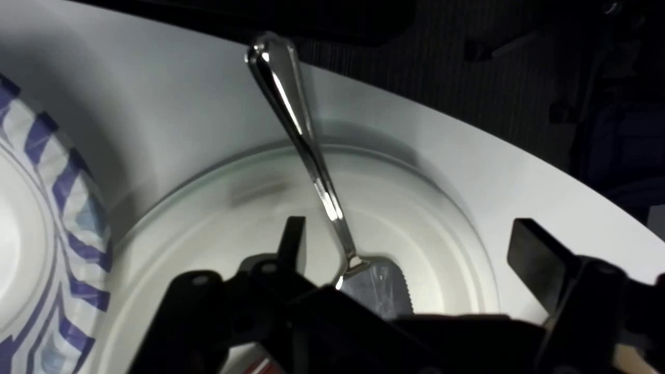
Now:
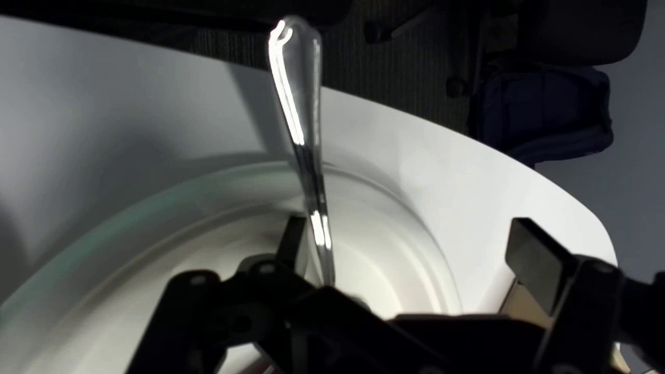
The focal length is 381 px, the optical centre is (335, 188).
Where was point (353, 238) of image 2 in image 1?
[394, 218]
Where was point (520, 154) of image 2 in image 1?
[628, 192]
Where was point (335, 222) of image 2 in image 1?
[380, 201]
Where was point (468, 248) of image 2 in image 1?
hidden
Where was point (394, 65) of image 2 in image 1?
[492, 85]
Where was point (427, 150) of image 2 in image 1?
[477, 153]
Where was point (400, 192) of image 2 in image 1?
[444, 187]
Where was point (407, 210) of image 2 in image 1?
[449, 204]
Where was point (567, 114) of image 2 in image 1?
out of view
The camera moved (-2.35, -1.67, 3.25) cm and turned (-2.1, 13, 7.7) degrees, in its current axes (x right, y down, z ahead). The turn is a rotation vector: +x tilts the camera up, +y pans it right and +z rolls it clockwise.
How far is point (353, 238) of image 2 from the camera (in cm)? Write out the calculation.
Match in image 1: (394, 218)
Lens distortion: small
Without the rotation = (394, 218) rotated by (2.1, -13, -7.7) degrees = (310, 201)
Parallax in x = 310 - 353 = -43 px
Pixels from centre = 310 - 335 = -25 px
Depth = (focal length · move right - pixels from centre · move ahead) / parallax = (381 · (-2.35) - (-25) · 3.25) / (-43) = (-895.35 - (-81.25)) / (-43) = -814.1 / (-43) = 18.9 cm
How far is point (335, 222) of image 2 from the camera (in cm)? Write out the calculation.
Match in image 1: (380, 201)
Lens distortion: small
Without the rotation = (380, 201) rotated by (2.1, -13, -7.7) degrees = (294, 187)
Parallax in x = 294 - 335 = -41 px
Pixels from centre = 294 - 335 = -41 px
Depth = (focal length · move right - pixels from centre · move ahead) / parallax = (381 · (-2.35) - (-41) · 3.25) / (-41) = (-895.35 - (-133.25)) / (-41) = -762.1 / (-41) = 18.6 cm
